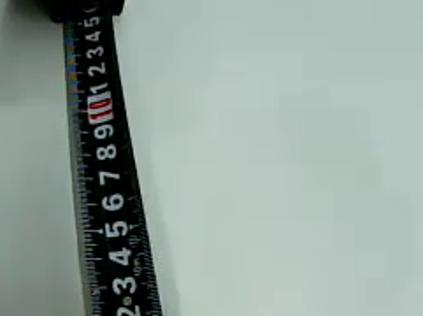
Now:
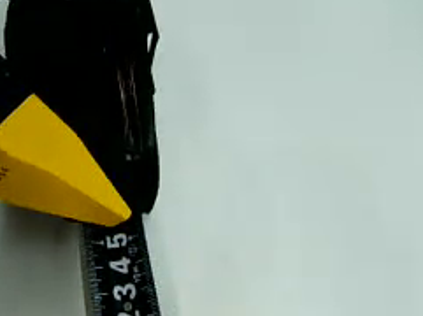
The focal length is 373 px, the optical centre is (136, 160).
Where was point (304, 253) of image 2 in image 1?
[253, 55]
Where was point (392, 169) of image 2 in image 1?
[336, 11]
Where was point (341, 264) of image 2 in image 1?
[287, 67]
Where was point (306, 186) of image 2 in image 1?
[256, 12]
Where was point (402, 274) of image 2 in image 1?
[346, 86]
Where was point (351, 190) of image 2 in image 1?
[297, 19]
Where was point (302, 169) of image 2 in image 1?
[253, 1]
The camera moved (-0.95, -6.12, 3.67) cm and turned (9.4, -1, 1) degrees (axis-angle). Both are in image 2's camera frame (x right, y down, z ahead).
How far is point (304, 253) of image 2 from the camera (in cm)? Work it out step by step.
Same point in image 1: (253, 55)
Lens distortion: too large to triangulate
Estimated depth ≈ 13.7 cm
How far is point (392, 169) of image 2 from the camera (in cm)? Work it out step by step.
Same point in image 1: (336, 11)
Lens distortion: too large to triangulate
Estimated depth ≈ 15.2 cm
